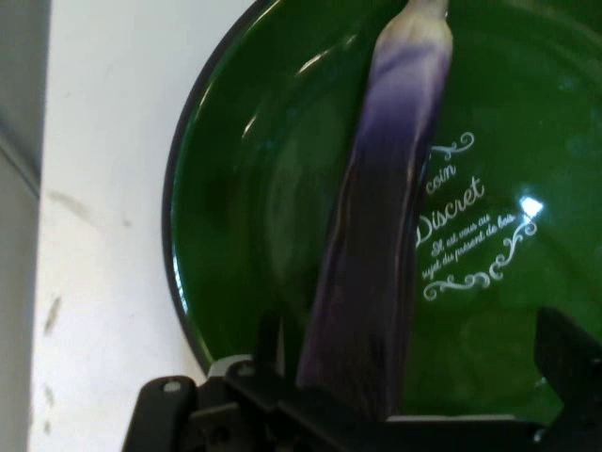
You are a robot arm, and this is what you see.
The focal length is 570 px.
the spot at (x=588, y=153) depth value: 23.2 cm
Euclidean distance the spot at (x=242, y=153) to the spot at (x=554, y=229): 13.5 cm
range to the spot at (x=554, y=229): 23.6 cm
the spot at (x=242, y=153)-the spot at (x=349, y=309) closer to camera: the spot at (x=349, y=309)
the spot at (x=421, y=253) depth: 24.5 cm
